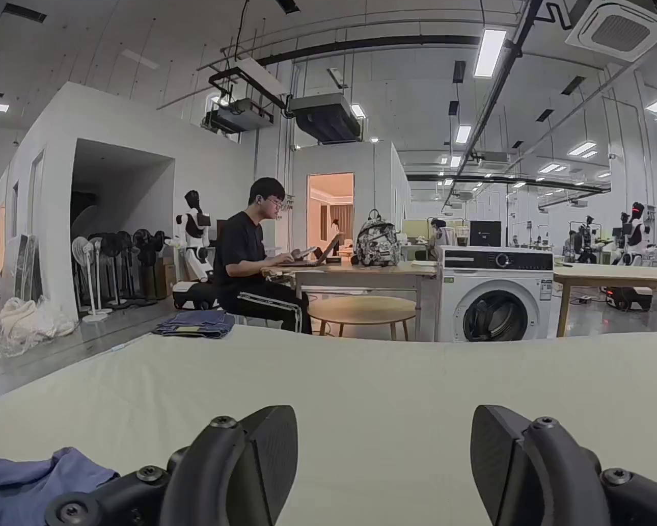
Q1. Is the camera more than 2.9 metres away from the spot at pixel [408, 251]? Answer yes or no.
A1. yes

Q2. Need to know if the spot at pixel [522, 200] is further from the camera than the spot at pixel [490, 68]. Answer yes or no.
A2. yes

Q3. Give the depth of the spot at pixel [168, 152] relative to the camera. Answer in m. No need to be exact. Reply in plain English.
A3. The photo places the spot at pixel [168, 152] at a depth of 4.4 metres.

Q4. distance from camera to the spot at pixel [468, 323] (m)? No need to be exact. Reply in plain English.
A4. The spot at pixel [468, 323] lies at roughly 1.3 metres from the camera.

Q5. Tell me which of the spot at pixel [146, 185] and the spot at pixel [244, 264] is more distant from the lens. Reply in plain English.
A5. Of the two, the spot at pixel [146, 185] and the spot at pixel [244, 264], the farther is the spot at pixel [146, 185].

